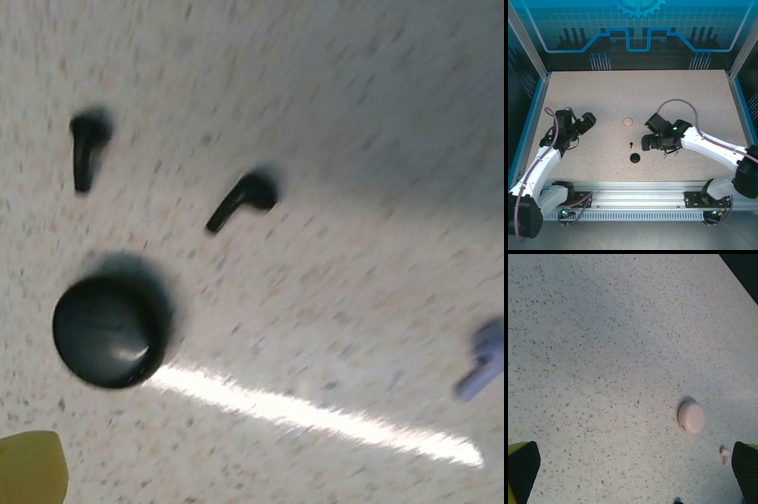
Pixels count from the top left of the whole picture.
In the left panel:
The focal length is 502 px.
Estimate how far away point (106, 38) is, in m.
0.198
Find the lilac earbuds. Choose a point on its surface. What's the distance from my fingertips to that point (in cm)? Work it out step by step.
Where the fingertips would meet: at (288, 456), depth ≈ 9.3 cm
Lilac earbuds: at (486, 358), depth ≈ 18.6 cm
Forward = object depth - fingertip depth = 18.6 - 9.3 = 9.3 cm
Right of the fingertips ≈ 7.5 cm
Down from the fingertips ≈ -0.2 cm
Distance = √(forward² + right² + down²) = √(9.3² + 7.5² + (-0.2)²) = 11.9 cm
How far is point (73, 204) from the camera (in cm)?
21.1
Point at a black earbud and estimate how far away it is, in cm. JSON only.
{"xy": [89, 149], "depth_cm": 19.8}
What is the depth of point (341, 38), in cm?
18.2
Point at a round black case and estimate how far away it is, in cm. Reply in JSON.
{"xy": [111, 329], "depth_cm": 19.8}
